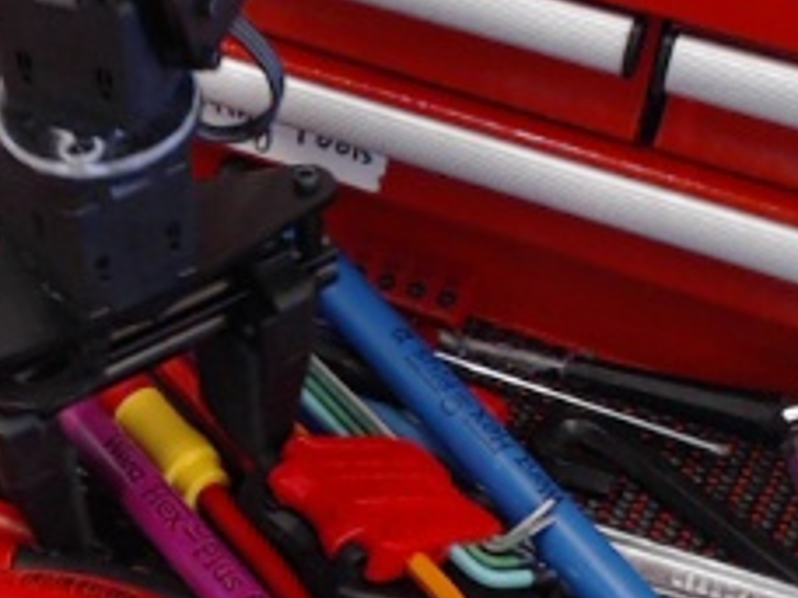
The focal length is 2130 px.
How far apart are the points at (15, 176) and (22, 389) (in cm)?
4.5
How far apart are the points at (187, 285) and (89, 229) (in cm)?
3.3
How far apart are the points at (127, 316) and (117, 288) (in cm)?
0.7
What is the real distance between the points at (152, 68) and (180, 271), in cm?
5.7
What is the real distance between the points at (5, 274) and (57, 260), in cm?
1.8
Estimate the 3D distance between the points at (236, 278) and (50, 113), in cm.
7.7
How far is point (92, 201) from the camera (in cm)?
40.2
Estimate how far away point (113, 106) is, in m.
0.386
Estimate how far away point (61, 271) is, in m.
0.424
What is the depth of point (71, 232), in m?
0.407
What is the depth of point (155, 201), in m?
0.411
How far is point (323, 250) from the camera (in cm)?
45.9
